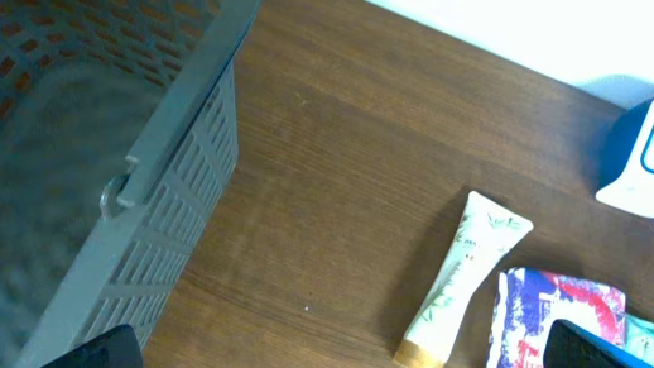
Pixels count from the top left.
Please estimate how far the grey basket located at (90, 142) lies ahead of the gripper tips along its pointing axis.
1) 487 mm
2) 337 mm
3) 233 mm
2
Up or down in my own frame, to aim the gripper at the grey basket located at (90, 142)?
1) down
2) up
1
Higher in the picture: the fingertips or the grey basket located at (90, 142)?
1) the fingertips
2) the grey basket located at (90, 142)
2
